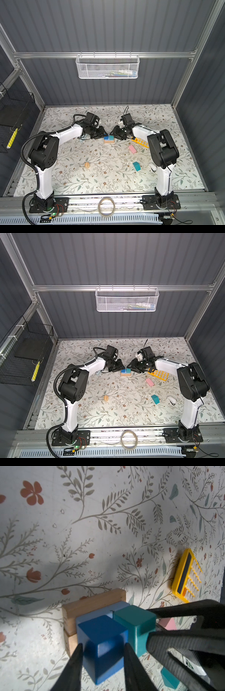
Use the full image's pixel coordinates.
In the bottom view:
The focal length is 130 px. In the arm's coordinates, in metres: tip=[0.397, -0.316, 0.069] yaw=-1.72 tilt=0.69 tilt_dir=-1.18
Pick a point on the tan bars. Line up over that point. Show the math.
Tan bars: at (94, 600)
Spot straight below the gripper: (102, 651)
Gap right in the picture ~ 0.019 m (measured in the arm's xy plane; from this camera angle, the point appears left of the landing spot)
Gap up in the picture ~ 0.024 m
Picture right, in the arm's axes = (cos(yaw), sin(yaw)) = (cos(-1.72), sin(-1.72)) = (-0.149, -0.989)
Picture up, in the arm's axes = (-sin(yaw), cos(yaw)) = (0.989, -0.149)
Move = gap right * picture right + gap up * picture up = 0.019 * (-0.149, -0.989) + 0.024 * (0.989, -0.149) = (0.021, -0.022) m
Target = tip + move = (0.397, -0.316) + (0.021, -0.022) = (0.418, -0.338) m
Distance to move = sqrt(0.021**2 + (-0.022)**2) = 0.030 m
Lined up to begin with (within 0.02 m)? 0.030 >= 0.02, so no
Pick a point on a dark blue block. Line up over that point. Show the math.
Dark blue block: at (102, 627)
Spot straight below the gripper: (102, 651)
Gap right in the picture ~ 0.004 m
Gap up in the picture ~ 0.015 m
Picture right, in the arm's axes = (cos(yaw), sin(yaw)) = (cos(-1.72), sin(-1.72)) = (-0.149, -0.989)
Picture up, in the arm's axes = (-sin(yaw), cos(yaw)) = (0.989, -0.149)
Move = gap right * picture right + gap up * picture up = 0.004 * (-0.149, -0.989) + 0.015 * (0.989, -0.149) = (0.014, -0.006) m
Target = tip + move = (0.397, -0.316) + (0.014, -0.006) = (0.411, -0.322) m
Distance to move = sqrt(0.014**2 + (-0.006)**2) = 0.015 m
Lined up to begin with (within 0.02 m)? 0.015 < 0.02, so yes
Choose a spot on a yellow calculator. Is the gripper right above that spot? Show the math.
Yellow calculator: at (184, 577)
Spot straight below the gripper: (102, 651)
Gap right in the picture ~ 0.212 m
Gap up in the picture ~ 0.033 m
Picture right, in the arm's axes = (cos(yaw), sin(yaw)) = (cos(-1.72), sin(-1.72)) = (-0.149, -0.989)
Picture up, in the arm's axes = (-sin(yaw), cos(yaw)) = (0.989, -0.149)
Move = gap right * picture right + gap up * picture up = 0.212 * (-0.149, -0.989) + 0.033 * (0.989, -0.149) = (0.001, -0.215) m
Target = tip + move = (0.397, -0.316) + (0.001, -0.215) = (0.398, -0.531) m
Distance to move = sqrt(0.001**2 + (-0.215)**2) = 0.215 m
Lined up (within 0.02 m)? 0.215 >= 0.02, so no
